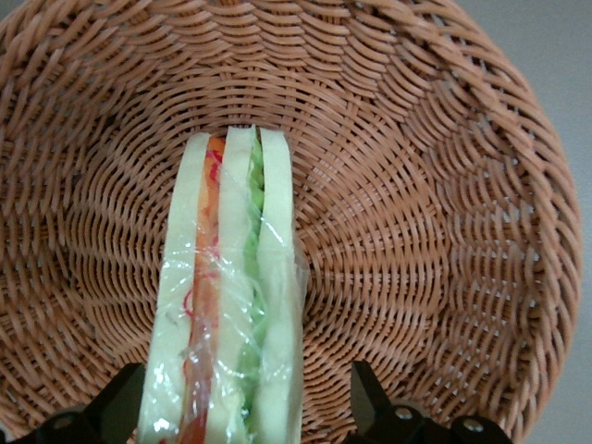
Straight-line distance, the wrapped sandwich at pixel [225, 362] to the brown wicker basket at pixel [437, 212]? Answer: around 12.9 centimetres
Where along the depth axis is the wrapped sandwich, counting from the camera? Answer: around 11.3 centimetres
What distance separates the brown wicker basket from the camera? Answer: around 18.4 centimetres
